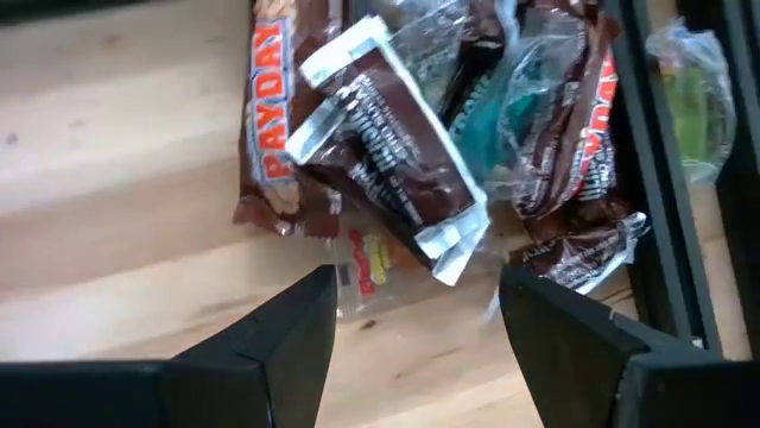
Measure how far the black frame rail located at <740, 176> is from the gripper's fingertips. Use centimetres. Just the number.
17.0
